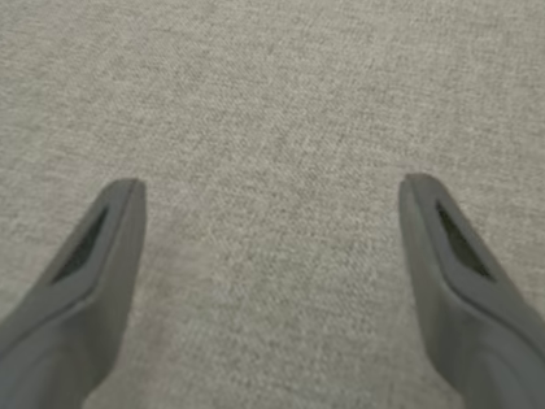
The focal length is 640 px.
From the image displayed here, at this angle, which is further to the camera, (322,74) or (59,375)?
(322,74)

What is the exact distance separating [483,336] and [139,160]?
82mm

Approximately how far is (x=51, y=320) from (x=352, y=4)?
128mm

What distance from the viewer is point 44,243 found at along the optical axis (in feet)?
0.398

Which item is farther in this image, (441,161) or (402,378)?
(441,161)

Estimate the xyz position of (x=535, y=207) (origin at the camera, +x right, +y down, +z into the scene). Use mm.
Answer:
(50, 0, 118)

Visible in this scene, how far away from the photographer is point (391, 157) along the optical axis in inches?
5.12

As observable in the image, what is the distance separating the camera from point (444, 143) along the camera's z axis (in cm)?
13.2

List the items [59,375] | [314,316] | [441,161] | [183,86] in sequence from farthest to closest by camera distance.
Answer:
[183,86]
[441,161]
[314,316]
[59,375]

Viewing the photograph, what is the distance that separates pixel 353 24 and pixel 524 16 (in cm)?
4.6

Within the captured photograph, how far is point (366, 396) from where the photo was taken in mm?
96

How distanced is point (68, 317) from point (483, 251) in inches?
2.29

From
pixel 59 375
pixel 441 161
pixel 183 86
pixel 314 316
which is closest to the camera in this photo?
pixel 59 375

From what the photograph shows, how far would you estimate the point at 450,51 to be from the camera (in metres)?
0.157

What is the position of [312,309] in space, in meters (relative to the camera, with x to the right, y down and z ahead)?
(0.007, 0.017, 0.107)

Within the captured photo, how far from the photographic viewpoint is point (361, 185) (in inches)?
4.94

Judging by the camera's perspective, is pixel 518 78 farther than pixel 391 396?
Yes

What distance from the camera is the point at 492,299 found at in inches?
3.24

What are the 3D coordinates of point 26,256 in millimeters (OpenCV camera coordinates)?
(-46, 9, 120)

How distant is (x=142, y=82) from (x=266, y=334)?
7.8cm

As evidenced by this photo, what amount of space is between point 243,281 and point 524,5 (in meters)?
0.118

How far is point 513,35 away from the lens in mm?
161

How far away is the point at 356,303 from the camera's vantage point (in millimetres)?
107
